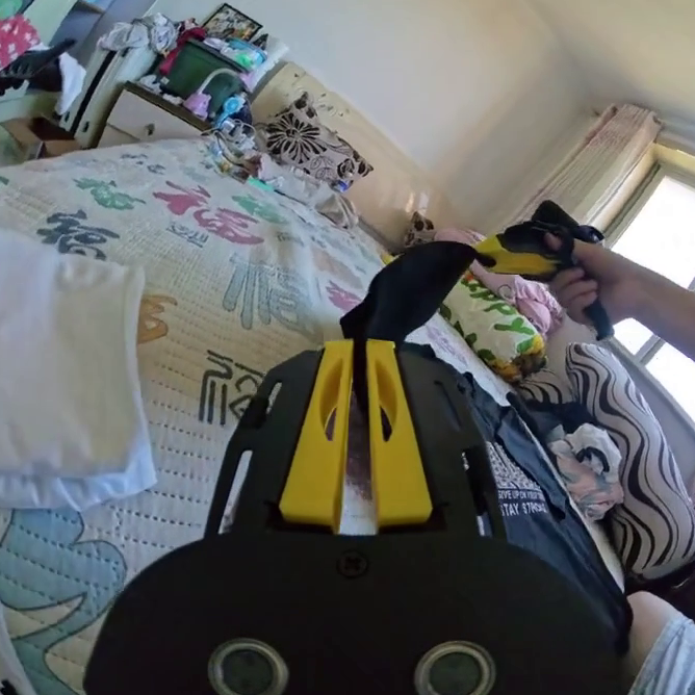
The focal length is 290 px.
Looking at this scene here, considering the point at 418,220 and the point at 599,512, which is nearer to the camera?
the point at 599,512

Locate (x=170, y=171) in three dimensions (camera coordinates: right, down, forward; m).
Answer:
(-0.389, -0.372, 0.490)

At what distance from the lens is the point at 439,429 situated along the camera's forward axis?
0.262ft

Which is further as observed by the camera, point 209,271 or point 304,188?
point 304,188

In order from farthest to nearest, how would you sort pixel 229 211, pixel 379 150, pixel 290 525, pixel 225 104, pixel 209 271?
pixel 379 150, pixel 225 104, pixel 229 211, pixel 209 271, pixel 290 525

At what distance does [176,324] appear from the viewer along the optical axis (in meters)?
0.220

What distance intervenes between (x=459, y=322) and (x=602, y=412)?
2.426ft

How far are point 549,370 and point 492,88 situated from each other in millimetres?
2063

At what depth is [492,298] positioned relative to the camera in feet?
4.322

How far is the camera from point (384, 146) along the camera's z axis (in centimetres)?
169.0

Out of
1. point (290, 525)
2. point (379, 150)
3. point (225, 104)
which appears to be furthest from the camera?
point (379, 150)

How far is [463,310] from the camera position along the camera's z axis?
1297 mm

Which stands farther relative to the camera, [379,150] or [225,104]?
[379,150]

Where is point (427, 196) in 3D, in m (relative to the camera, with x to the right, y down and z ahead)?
(0.589, -1.130, 1.945)

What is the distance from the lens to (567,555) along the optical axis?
32.5 centimetres

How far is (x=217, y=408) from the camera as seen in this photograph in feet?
0.642

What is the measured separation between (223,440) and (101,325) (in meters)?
0.105

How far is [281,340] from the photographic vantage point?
306mm

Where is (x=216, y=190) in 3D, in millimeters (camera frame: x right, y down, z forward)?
(-311, -361, 584)

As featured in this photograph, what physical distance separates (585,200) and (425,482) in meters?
2.269

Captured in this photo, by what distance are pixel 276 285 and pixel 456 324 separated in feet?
3.635

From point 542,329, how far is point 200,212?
154.3 centimetres

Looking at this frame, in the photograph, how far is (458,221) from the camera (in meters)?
2.107
